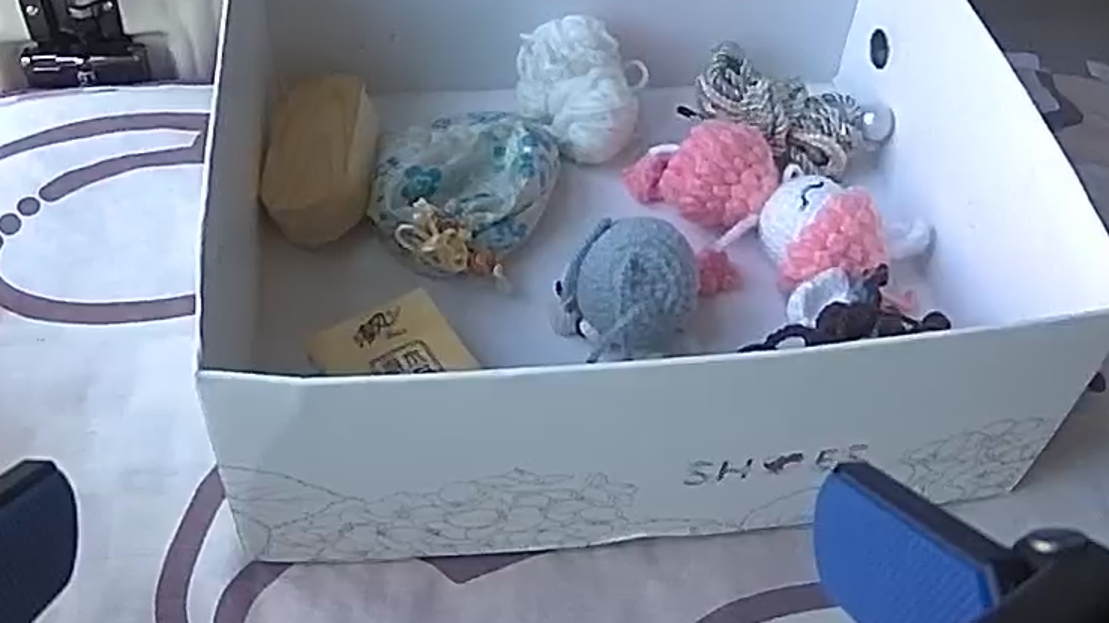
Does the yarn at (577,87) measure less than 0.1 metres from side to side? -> Yes.
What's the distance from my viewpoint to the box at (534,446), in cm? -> 32.9 centimetres.
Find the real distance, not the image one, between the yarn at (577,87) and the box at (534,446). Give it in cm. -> 21.9 centimetres.
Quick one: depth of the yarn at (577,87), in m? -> 0.506 metres.
